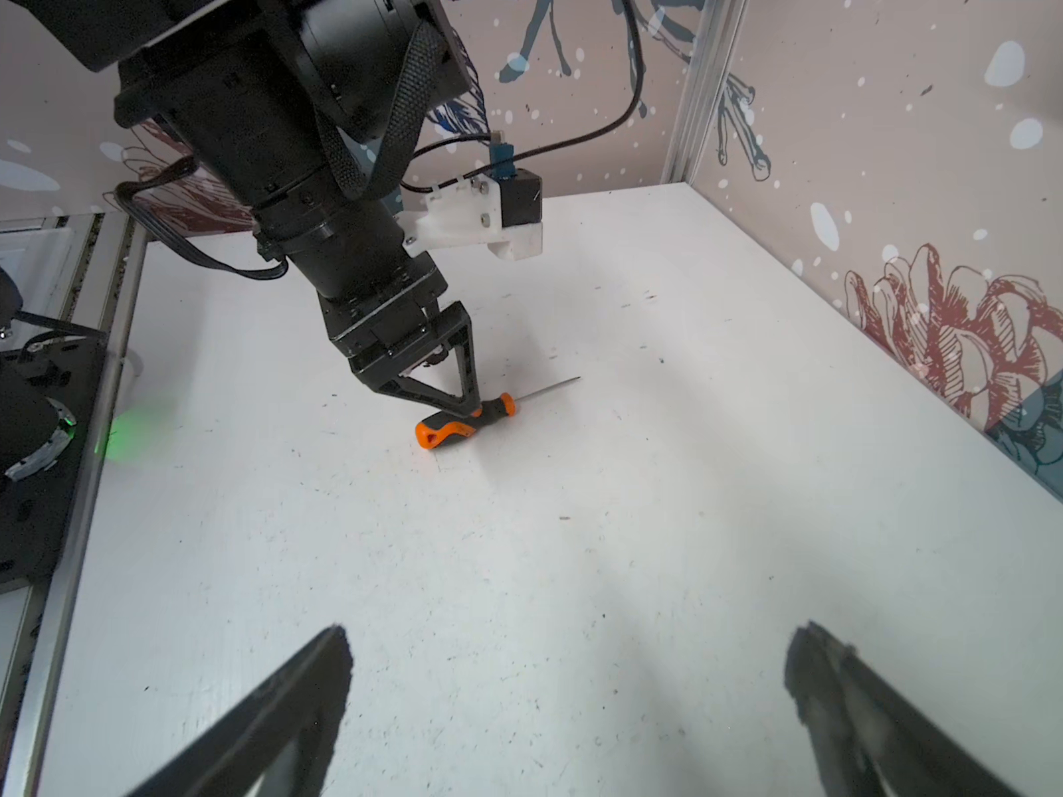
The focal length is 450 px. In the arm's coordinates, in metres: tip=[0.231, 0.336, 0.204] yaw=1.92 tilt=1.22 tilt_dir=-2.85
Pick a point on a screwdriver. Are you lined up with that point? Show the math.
Screwdriver: at (493, 410)
Where the gripper would land if lowered straight down: (512, 761)
Offset right in the picture ≈ -0.035 m
Offset up in the picture ≈ 0.212 m
Picture right, in the arm's axes = (cos(yaw), sin(yaw)) = (cos(1.92), sin(1.92)) = (-0.342, 0.940)
Picture up, in the arm's axes = (-sin(yaw), cos(yaw)) = (-0.940, -0.342)
Move = offset right × picture right + offset up × picture up = -0.035 × (-0.342, 0.940) + 0.212 × (-0.940, -0.342) = (-0.187, -0.105) m
Goal = tip + move = (0.231, 0.336) + (-0.187, -0.105) = (0.044, 0.231) m
Length of the move = √((-0.187)² + (-0.105)²) = 0.214 m
Lined up (within 0.02 m)? 0.214 ≥ 0.02, so no
